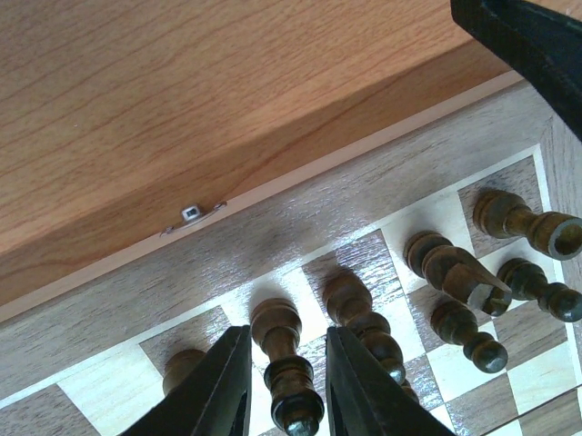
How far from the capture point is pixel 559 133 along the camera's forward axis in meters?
0.125

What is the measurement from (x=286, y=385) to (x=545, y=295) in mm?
96

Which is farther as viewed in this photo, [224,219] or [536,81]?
[224,219]

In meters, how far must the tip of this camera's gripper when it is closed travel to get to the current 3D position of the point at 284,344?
0.012

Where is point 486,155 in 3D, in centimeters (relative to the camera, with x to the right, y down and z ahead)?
(6.9, -2.2, 12.2)

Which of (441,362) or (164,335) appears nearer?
(164,335)

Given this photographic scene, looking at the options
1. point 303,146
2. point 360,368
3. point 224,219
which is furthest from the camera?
point 303,146

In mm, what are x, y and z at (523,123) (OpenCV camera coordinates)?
(81, -33, 121)

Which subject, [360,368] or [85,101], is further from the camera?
[85,101]

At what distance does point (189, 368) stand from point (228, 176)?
6.8cm

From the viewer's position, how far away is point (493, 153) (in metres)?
0.123

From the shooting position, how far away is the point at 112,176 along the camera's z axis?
127 mm

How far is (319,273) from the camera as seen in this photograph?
124mm

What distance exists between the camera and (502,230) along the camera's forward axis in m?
0.119

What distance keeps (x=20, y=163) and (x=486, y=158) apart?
0.160 metres

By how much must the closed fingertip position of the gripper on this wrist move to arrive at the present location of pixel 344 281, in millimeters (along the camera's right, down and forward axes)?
(19, -13, 27)

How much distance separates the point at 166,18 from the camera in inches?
4.56

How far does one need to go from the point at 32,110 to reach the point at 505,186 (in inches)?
6.49

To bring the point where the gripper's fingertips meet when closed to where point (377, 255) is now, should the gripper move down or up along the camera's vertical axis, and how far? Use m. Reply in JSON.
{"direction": "up", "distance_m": 0.022}

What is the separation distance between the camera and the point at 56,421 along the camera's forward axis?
123 mm

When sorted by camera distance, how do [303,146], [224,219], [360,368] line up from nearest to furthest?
[360,368]
[224,219]
[303,146]

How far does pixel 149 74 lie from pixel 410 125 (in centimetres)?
9.1

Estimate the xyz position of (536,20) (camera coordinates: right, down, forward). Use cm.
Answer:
(5.6, -4.5, 8.0)

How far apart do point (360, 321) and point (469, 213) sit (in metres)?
0.061

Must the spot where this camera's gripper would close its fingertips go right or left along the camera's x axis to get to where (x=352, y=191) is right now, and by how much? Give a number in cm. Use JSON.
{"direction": "right", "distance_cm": 2.1}

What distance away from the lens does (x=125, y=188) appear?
129 millimetres

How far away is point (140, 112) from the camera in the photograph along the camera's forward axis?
0.122 metres
